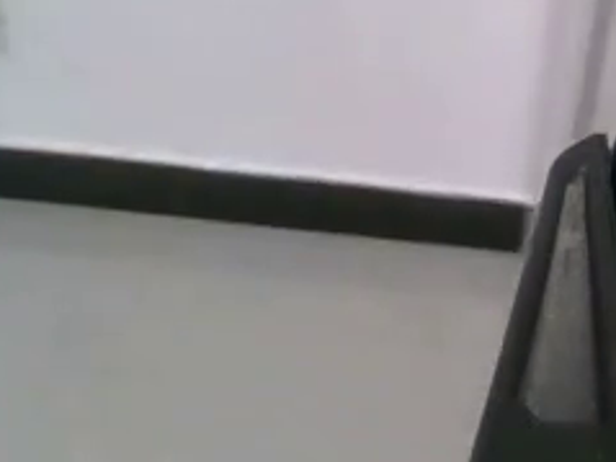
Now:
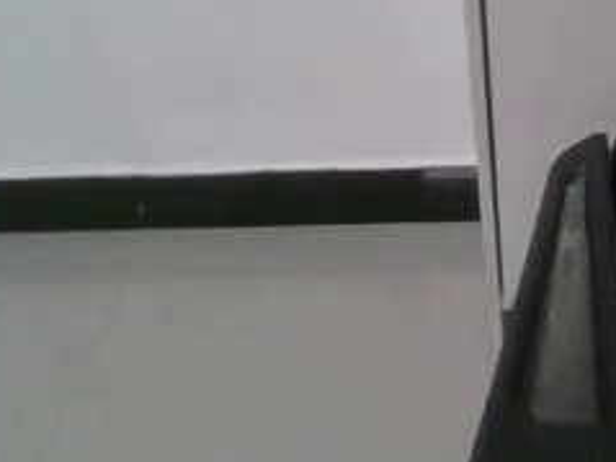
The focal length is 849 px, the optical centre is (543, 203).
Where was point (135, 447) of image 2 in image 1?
[160, 437]
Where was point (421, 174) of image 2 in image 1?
[465, 201]
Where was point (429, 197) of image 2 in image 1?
[469, 224]
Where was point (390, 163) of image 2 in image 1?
[432, 188]
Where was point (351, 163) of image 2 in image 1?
[394, 183]
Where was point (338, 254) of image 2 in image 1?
[369, 268]
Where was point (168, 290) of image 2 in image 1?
[199, 282]
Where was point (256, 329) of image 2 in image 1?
[285, 333]
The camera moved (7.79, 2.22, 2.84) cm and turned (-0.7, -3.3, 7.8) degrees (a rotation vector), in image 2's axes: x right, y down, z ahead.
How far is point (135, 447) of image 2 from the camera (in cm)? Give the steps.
Same point in image 1: (160, 437)
Lens distortion: small
Corrected for the turn = (160, 437) rotated by (0.7, 3.3, -7.8) degrees = (252, 466)
Parallax in x = 252 - 135 = 117 px
Pixels from centre = 252 - 543 = -291 px
Depth = (focal length · move right - pixels from centre · move ahead) / parallax = (849 · 7.79 - (-291) · 2.84) / 117 = (6613.71 - (-826.44)) / 117 = 7440.15 / 117 = 63.6 cm
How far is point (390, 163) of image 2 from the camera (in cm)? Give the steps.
Same point in image 1: (432, 188)
Lens distortion: small
Corrected for the turn = (432, 188) rotated by (0.7, 3.3, -7.8) degrees = (480, 190)
Parallax in x = 480 - 390 = 90 px
Pixels from centre = 480 - 543 = -63 px
Depth = (focal length · move right - pixels from centre · move ahead) / parallax = (849 · 7.79 - (-63) · 2.84) / 90 = (6613.71 - (-178.92)) / 90 = 6792.63 / 90 = 75.5 cm
